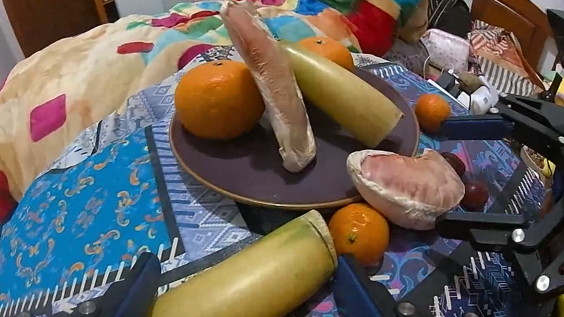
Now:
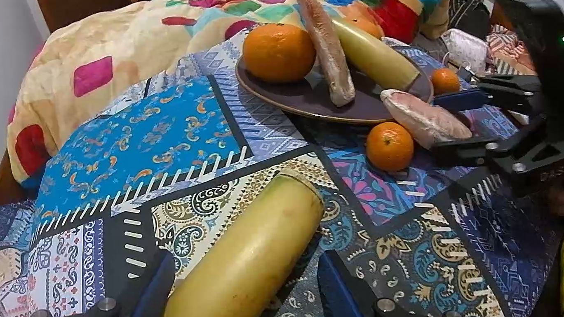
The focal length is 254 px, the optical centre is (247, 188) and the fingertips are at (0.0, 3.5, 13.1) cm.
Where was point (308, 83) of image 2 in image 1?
[263, 130]
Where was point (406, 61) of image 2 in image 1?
[383, 101]
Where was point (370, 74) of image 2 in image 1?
[336, 118]
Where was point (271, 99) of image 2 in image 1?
[200, 177]
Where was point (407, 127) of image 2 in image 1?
[381, 210]
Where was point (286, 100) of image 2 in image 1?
[226, 169]
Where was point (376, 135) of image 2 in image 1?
[337, 226]
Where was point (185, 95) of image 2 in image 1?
[119, 160]
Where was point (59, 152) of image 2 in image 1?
[10, 222]
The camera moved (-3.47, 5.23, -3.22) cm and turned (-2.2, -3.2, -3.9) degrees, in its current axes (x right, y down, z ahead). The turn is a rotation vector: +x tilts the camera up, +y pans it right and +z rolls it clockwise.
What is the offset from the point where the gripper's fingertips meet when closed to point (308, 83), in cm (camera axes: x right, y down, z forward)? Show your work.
Same point in image 1: (263, 130)
Lens distortion: too large to triangulate
Estimated depth ≈ 21.8 cm
Right of the camera ≈ 5.6 cm
Down from the camera ≈ -9.8 cm
From the fingertips = (right, down, depth) − fingertips = (5.6, -9.8, 21.8) − (0.0, 3.5, 13.1) = (5.6, -13.3, 8.7) cm
Is that point where the fingertips would close? no
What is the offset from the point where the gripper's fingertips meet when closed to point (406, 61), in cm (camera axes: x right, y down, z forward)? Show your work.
Same point in image 1: (383, 101)
Lens distortion: too large to triangulate
Estimated depth ≈ 16.4 cm
Right of the camera ≈ 13.4 cm
Down from the camera ≈ -10.8 cm
From the fingertips = (right, down, depth) − fingertips = (13.4, -10.8, 16.4) − (0.0, 3.5, 13.1) = (13.4, -14.3, 3.3) cm
Is that point where the fingertips would close? no
